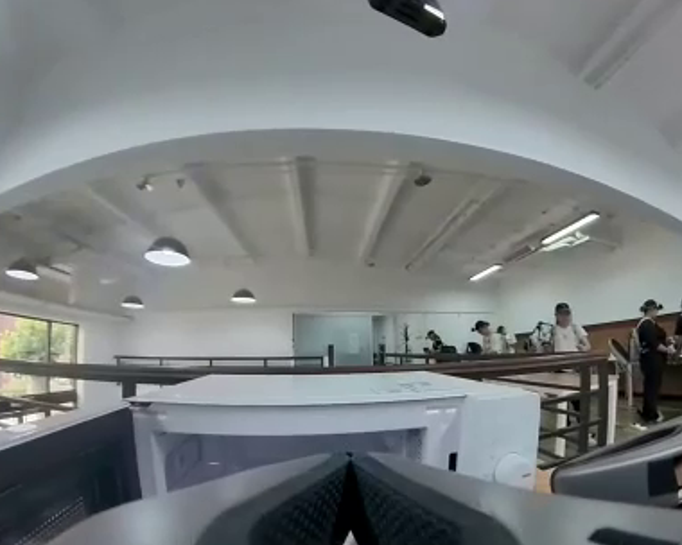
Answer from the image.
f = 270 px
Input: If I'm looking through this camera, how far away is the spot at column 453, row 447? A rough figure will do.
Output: 9 in
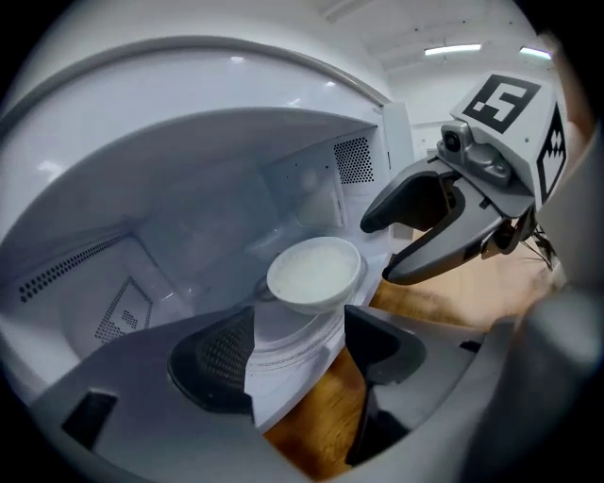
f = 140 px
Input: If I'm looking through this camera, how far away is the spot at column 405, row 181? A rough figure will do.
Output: 5 in
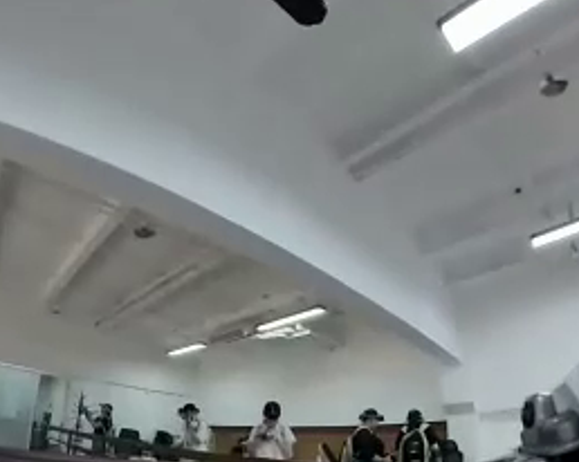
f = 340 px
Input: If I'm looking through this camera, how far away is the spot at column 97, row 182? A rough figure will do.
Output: 52 in
